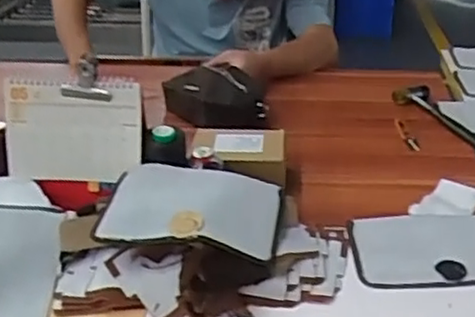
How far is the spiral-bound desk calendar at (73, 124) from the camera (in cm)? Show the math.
Edges: (6, 130), (142, 130)
Actual size ~ 17.5 cm
Size in pixels = 142 - 6 = 136 px
Focal length ~ 670 px
Depth = focal length * actual size / size in pixels = 670 * 17.5 / 136 = 86.2 cm
